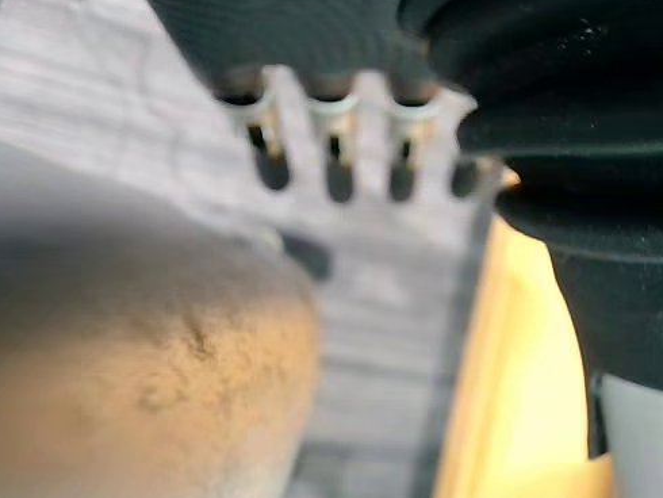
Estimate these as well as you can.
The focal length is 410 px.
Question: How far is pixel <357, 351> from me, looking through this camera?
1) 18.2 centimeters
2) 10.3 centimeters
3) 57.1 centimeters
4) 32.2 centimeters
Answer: 3

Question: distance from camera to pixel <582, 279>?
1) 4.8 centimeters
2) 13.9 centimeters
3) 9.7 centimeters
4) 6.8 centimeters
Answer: 4

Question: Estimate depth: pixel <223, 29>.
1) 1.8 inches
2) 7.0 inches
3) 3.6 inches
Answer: 3

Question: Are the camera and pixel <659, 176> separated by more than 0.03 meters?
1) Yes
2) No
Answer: 1

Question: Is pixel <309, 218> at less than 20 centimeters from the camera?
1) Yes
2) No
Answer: 2

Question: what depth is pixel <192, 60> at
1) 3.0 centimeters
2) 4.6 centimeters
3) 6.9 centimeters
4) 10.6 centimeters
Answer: 4

